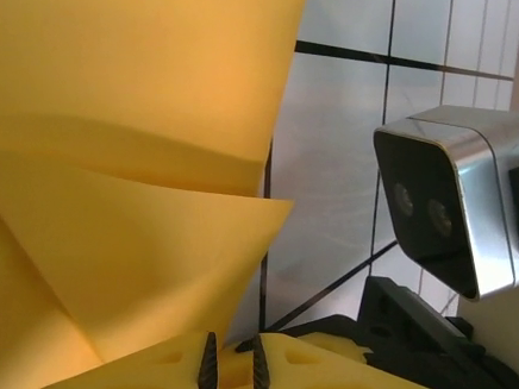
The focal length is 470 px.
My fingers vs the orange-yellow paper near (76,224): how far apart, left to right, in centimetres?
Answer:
3.3 centimetres to the left
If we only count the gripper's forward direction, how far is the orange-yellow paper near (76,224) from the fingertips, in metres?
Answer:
0.013 metres
